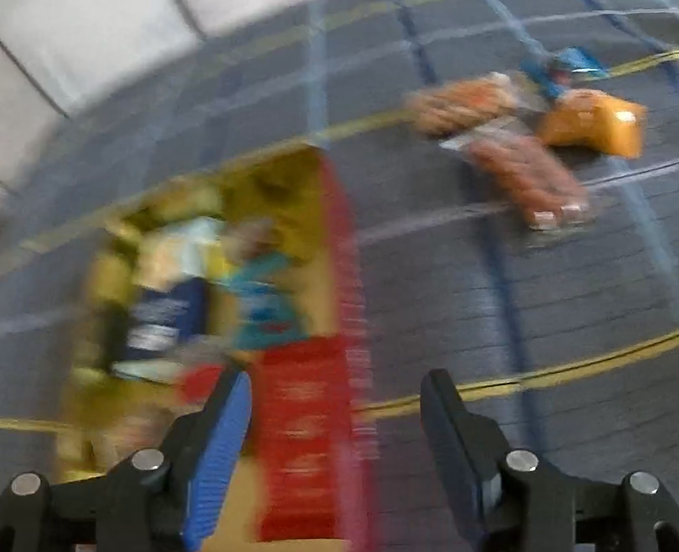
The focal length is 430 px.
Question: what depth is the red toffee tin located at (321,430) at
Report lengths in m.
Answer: 0.197 m

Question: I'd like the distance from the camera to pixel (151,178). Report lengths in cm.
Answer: 39.2 cm

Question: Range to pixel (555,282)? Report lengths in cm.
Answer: 20.9 cm

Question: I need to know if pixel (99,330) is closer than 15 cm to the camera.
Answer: no

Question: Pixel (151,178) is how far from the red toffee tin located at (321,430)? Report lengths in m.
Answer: 0.315 m

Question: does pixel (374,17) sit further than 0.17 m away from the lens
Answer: yes

